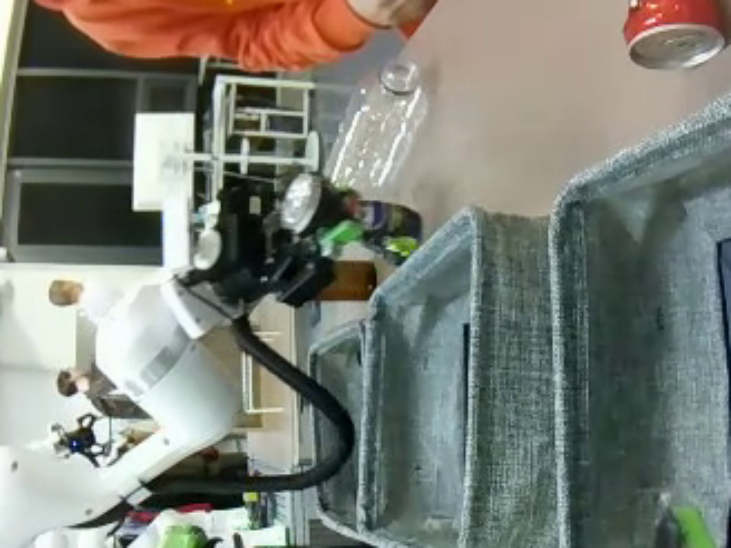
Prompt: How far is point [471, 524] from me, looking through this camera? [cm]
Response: ~42.4 centimetres.

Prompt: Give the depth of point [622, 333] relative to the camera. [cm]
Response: ~40.8 centimetres.

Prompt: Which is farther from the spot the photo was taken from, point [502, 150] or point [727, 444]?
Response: Point [502, 150].

